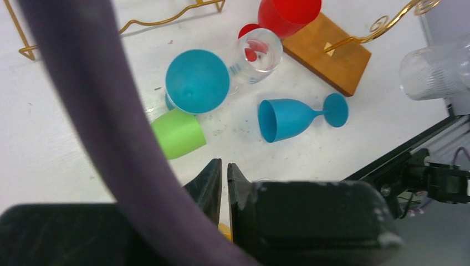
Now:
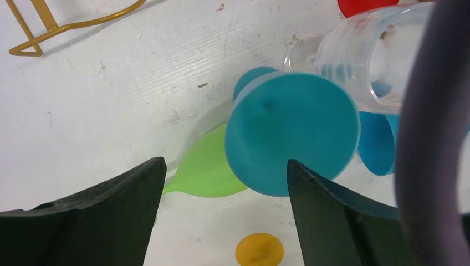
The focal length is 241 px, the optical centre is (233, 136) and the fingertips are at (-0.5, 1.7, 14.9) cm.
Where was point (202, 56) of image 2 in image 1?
[158, 70]
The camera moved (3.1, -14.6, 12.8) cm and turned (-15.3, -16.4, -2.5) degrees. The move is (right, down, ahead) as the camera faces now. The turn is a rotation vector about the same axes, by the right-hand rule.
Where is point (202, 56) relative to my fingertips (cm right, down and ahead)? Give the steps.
Match in image 1: (158, 70)
Lens distortion: small
With the camera's turn undone = (158, 70) rotated by (15.3, 16.4, 2.5) degrees = (230, -4)
Disparity in y = -4 - 56 = -60 px
Pixels from centre = -4 - 136 = -140 px
Depth = (focal length * move down - pixels from centre * move ahead) / disparity = (241 * (-14.6) - (-140) * 12.8) / (-60) = (-3518.6 - (-1792)) / (-60) = -1726.6 / (-60) = 28.8 cm
Right of the camera = (x - centre x) * depth / focal length = (202 - 233) * 28.8 / 241 = -3.7 cm
Down from the camera = (y - centre y) * depth / focal length = (56 - 136) * 28.8 / 241 = -9.6 cm
From the fingertips = (right, down, depth) - fingertips = (-3.7, -9.6, 28.8) - (-0.5, 1.7, 14.9) = (-3.2, -11.3, 13.9) cm
Between the fingers? no
